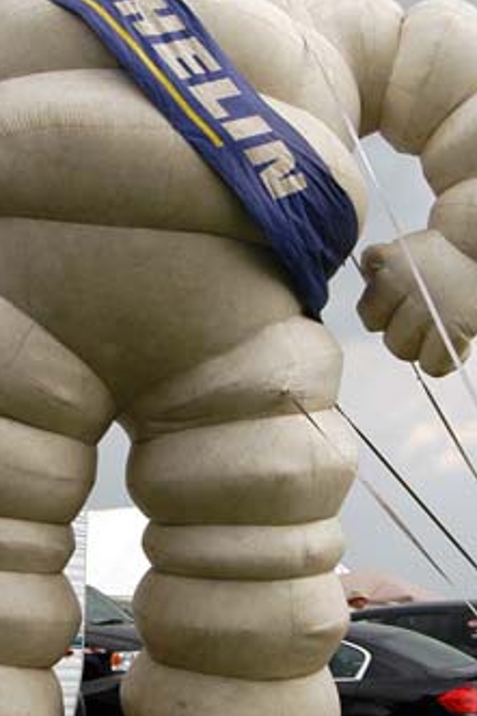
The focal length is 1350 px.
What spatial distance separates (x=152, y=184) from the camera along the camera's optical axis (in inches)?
183

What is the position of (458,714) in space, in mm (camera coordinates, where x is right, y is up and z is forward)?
(1410, -2300, 8933)

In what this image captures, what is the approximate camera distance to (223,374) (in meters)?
4.88

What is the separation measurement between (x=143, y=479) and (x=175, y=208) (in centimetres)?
104

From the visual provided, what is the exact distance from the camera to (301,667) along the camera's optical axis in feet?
16.1

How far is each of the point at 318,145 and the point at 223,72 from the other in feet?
1.61

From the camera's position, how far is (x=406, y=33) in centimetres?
575

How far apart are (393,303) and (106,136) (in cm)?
158

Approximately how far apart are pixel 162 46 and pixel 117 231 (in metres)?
0.67

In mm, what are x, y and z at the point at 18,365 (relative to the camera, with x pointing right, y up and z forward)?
(-767, -27, 4676)

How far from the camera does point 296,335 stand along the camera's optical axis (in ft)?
16.5

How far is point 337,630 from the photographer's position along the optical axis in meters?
4.99

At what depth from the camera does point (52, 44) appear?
15.9 feet

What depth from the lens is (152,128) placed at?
181 inches

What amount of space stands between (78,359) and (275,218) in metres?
0.86

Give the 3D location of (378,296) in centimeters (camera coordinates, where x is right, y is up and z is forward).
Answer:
(58, 26, 564)

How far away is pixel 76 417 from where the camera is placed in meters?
4.82

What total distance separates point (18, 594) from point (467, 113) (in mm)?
2667
